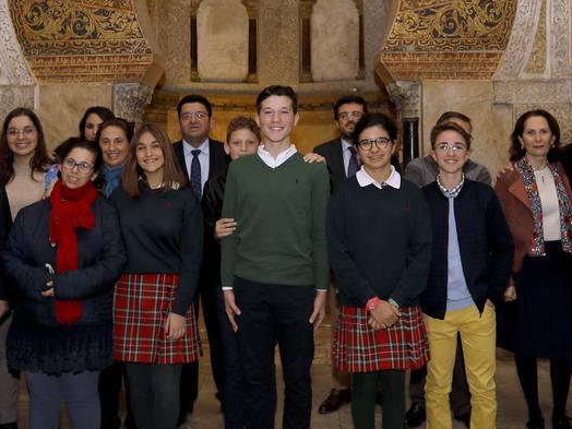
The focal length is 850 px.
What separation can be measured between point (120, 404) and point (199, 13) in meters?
4.84

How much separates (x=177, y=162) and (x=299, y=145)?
480 cm

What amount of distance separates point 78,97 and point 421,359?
3723 mm

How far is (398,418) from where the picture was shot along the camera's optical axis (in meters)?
3.53

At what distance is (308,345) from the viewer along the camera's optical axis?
3625 mm

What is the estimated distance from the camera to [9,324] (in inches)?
168

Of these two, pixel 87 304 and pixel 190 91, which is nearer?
pixel 87 304

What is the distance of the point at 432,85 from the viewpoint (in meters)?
6.17

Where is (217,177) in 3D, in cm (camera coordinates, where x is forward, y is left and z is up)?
(431, 34, 19)

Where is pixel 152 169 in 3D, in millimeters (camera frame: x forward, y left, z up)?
(3679, 568, 198)

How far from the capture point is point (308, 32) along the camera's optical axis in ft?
28.4

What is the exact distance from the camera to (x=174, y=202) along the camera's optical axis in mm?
3687

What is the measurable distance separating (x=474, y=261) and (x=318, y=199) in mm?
715

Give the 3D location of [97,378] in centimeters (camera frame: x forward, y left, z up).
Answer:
(394, 84, -73)

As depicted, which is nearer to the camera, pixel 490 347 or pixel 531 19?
pixel 490 347

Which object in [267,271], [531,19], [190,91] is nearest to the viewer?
[267,271]

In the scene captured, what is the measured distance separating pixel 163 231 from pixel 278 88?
0.80m

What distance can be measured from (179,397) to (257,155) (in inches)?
45.4

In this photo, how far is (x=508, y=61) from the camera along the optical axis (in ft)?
20.4

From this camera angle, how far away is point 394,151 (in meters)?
3.66

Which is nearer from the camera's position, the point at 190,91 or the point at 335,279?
the point at 335,279

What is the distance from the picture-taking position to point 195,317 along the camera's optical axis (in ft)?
12.6

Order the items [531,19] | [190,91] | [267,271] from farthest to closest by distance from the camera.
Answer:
1. [190,91]
2. [531,19]
3. [267,271]
